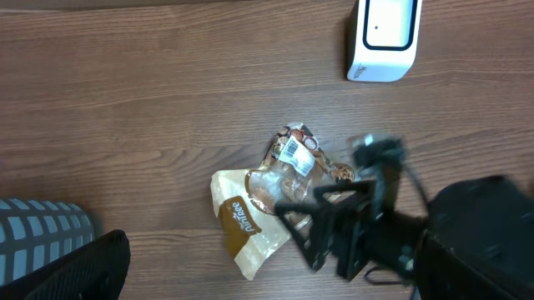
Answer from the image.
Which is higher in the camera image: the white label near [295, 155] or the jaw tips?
the white label near [295, 155]
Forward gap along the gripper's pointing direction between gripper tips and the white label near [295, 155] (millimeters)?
266 mm
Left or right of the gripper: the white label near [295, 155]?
right
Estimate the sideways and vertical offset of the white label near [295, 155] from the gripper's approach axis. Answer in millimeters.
right by 38 mm, down by 99 mm
